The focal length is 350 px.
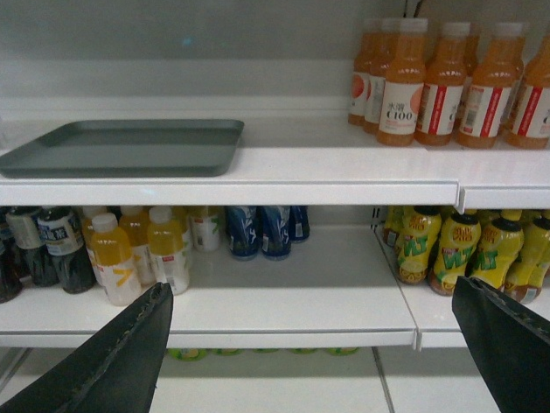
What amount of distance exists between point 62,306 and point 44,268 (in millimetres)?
93

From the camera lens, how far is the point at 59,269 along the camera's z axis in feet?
2.244

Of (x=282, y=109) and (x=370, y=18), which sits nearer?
(x=370, y=18)

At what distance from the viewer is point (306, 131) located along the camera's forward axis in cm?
68.7

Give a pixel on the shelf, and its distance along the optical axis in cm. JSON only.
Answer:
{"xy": [344, 175], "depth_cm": 49.9}

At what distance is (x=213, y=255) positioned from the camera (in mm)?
817

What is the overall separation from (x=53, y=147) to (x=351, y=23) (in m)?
0.601

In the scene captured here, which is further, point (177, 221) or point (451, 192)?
point (177, 221)

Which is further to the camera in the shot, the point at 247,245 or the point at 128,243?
the point at 247,245

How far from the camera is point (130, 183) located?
484 mm

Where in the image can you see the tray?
(125, 146)

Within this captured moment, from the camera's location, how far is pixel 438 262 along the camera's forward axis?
67.5 cm

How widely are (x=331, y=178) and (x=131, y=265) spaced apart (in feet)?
1.345

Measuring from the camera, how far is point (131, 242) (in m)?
0.657

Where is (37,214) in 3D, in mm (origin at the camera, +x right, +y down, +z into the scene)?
(-448, 16, 662)

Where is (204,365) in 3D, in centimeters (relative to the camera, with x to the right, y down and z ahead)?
(-17.3, 38.9, 85.0)

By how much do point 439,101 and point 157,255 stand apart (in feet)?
1.849

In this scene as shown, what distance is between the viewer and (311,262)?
2.598 ft

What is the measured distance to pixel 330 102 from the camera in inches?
30.31
